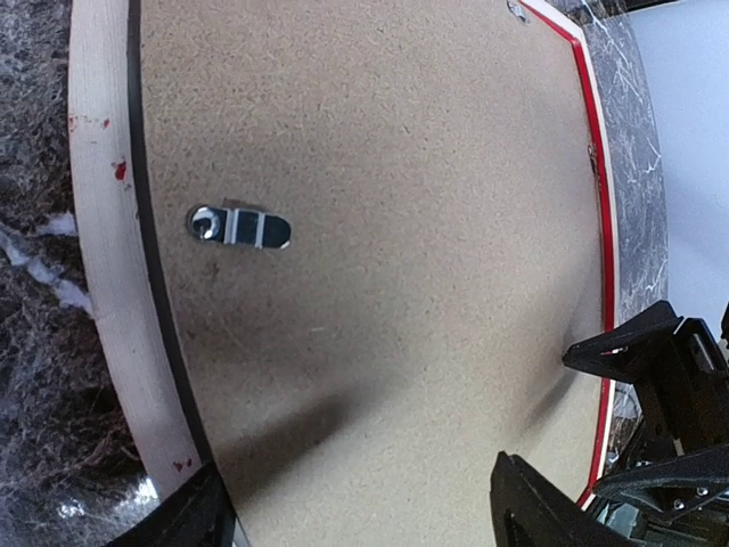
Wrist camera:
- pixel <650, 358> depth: 203 mm
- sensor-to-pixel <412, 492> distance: 132 mm
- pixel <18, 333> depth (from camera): 78 mm
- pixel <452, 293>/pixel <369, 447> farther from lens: Pixel <452, 293>
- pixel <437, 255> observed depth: 135 mm
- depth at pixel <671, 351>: 193 mm
